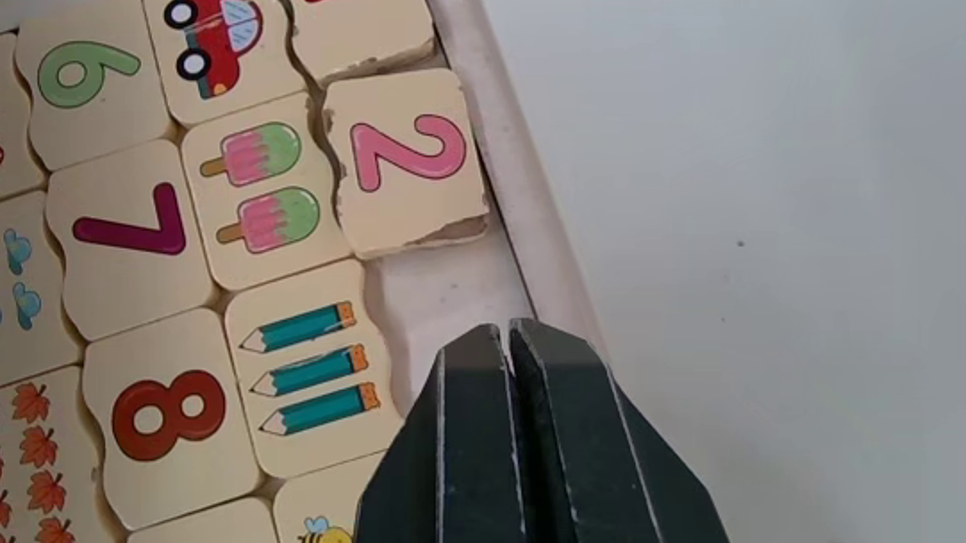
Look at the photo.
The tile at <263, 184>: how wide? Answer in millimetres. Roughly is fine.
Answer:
27
